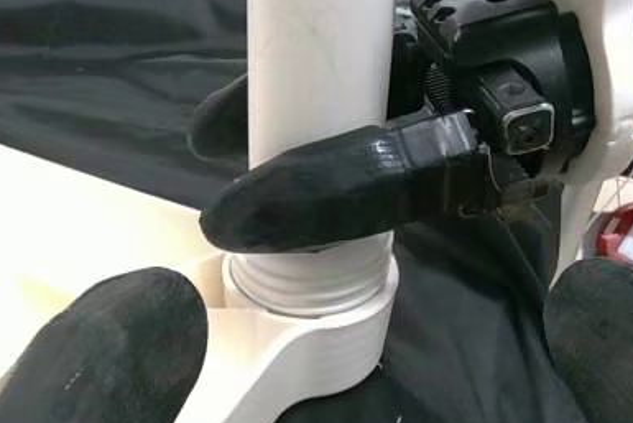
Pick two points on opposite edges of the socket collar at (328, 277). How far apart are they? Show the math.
True size ~ 4.9 cm
Opposite edges: (228, 291), (390, 270)
Size in pixels = sqrt((390 - 228)**2 + (291 - 270)**2) = 163 px
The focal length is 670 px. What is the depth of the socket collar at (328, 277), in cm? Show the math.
Distance = focal length * true size / size in pixels = 670 * 4.9 / 163 = 20.1 cm
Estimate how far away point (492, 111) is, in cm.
16.3
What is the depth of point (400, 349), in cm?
22.7
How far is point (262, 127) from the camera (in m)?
0.181
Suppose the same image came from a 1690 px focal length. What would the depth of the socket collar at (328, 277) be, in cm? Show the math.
Distance = focal length * true size / size in pixels = 1690 * 4.9 / 163 = 50.8 cm
